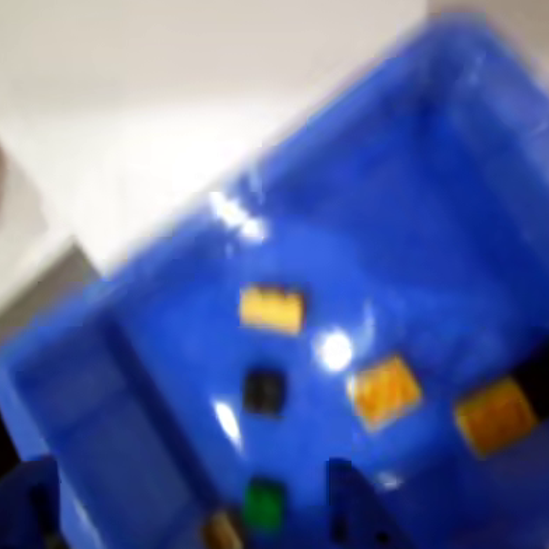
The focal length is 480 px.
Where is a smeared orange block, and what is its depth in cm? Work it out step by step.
Pixel: (495, 418)
Edge pixels: (464, 434), (527, 400)
Size in pixels = √((527 − 464)² + (434 − 400)²) = 72 px
Physical size ≈ 3.0 cm
Distance = focal length × physical size ÷ size in pixels = 480 × 3.0 ÷ 72 = 20.0 cm
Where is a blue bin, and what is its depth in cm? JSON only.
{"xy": [448, 224], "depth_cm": 21.3}
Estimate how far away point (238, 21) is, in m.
0.224
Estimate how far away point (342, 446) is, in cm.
23.7
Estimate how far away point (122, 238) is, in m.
0.252
